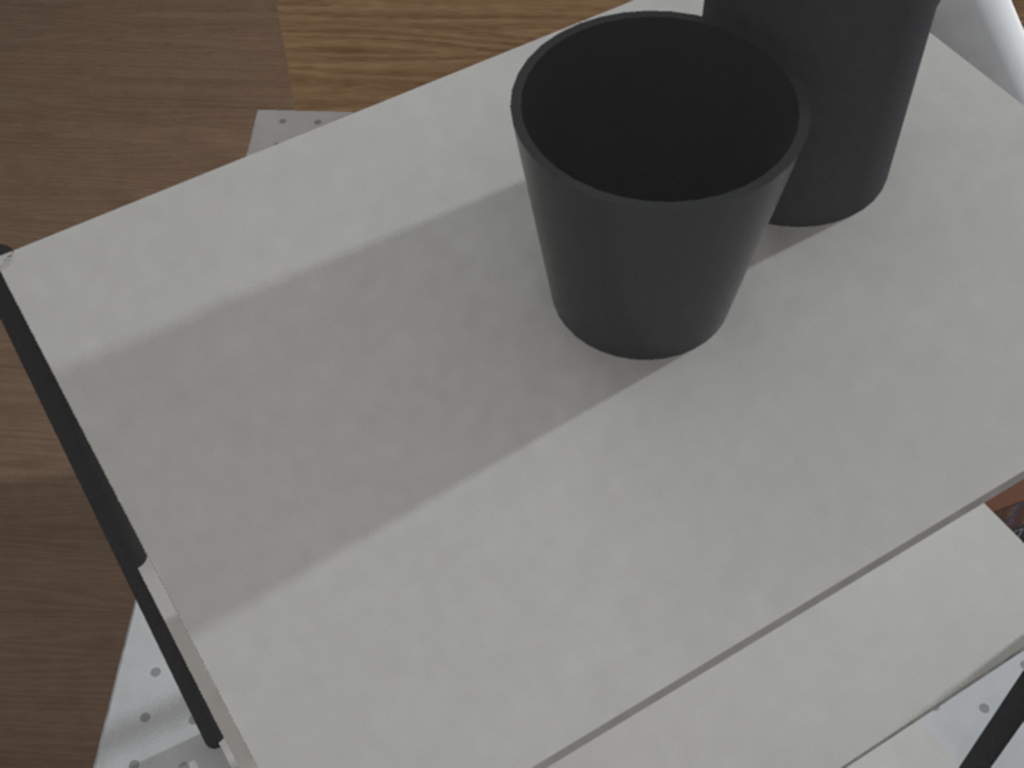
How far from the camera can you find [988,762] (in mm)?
722

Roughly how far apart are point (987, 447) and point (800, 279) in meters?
0.083

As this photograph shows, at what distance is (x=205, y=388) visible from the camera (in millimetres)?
422

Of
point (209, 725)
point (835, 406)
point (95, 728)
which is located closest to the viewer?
point (835, 406)

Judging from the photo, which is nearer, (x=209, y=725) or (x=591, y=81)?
(x=591, y=81)

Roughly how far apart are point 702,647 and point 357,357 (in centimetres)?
14.4

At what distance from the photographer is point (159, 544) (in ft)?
1.272

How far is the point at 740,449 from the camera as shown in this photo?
0.406 metres

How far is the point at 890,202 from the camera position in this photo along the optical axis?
46.9 centimetres

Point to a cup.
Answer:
[659, 143]

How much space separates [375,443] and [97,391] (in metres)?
0.091

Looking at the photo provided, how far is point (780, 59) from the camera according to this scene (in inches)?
15.49

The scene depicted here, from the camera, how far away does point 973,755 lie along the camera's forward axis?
0.727m

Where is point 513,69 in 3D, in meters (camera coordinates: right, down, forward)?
(0.001, -0.121, 0.515)

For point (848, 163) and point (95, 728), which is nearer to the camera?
point (848, 163)

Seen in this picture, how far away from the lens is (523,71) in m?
0.391

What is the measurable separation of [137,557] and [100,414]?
208 millimetres

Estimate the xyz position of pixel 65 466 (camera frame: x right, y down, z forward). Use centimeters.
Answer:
(-59.4, 11.0, 178.3)
